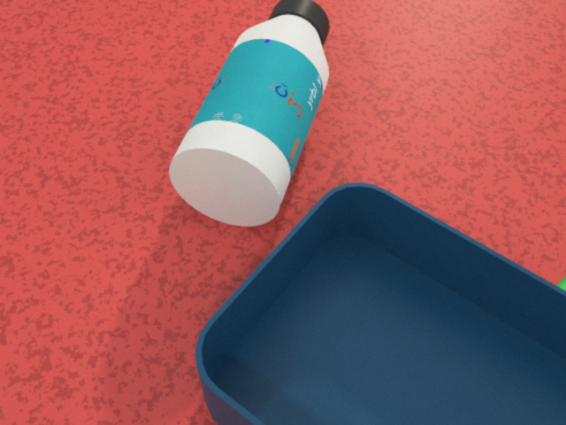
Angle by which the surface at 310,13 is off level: 28°
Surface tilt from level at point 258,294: 90°
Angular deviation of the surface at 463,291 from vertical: 1°
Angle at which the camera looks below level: 54°
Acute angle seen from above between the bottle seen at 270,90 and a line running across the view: 73°
